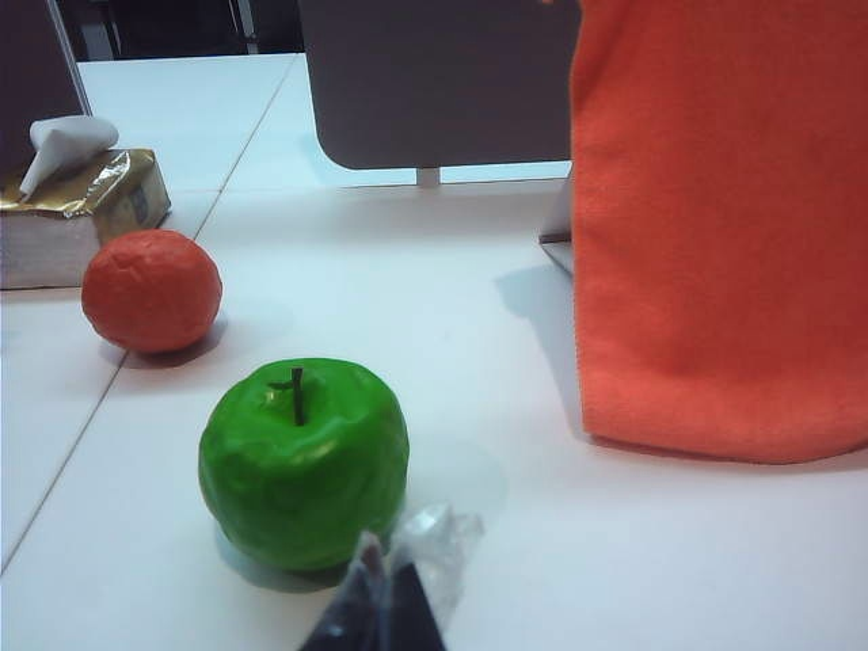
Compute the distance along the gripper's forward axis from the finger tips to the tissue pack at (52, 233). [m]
0.332 m.
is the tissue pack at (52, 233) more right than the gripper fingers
No.
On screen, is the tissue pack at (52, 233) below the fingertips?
No.
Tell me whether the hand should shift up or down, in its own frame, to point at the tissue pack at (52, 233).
Down.
